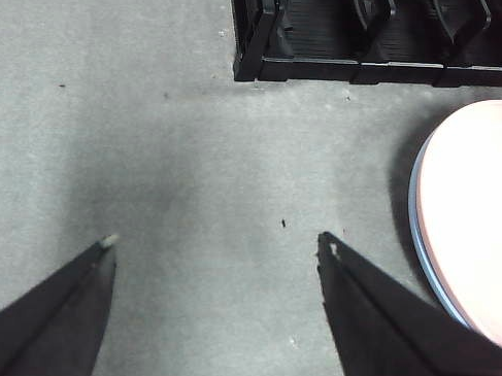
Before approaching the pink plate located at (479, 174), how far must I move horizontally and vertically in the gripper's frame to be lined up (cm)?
20.1 right and 8.4 down
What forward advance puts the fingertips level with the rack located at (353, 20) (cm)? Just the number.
29.3
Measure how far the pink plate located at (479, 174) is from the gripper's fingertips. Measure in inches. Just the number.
12.3
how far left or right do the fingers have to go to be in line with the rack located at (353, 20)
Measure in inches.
4.4 right
